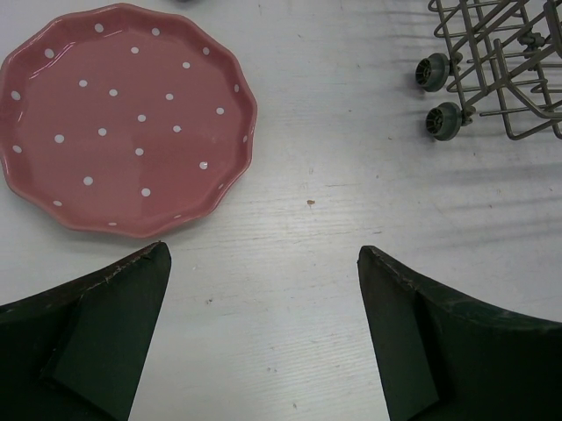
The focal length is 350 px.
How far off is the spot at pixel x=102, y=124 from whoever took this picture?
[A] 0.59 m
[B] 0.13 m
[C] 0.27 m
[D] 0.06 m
C

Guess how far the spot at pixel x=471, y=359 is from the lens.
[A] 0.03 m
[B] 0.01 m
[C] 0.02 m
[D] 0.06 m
D

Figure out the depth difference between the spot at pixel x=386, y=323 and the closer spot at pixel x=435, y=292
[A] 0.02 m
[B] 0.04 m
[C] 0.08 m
A

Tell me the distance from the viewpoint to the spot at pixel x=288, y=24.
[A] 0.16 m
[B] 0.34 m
B

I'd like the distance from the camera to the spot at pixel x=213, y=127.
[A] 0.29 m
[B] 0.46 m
A

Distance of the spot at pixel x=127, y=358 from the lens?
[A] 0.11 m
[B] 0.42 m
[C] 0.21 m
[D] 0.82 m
A

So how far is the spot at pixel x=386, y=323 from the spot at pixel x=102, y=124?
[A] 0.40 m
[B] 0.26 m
B

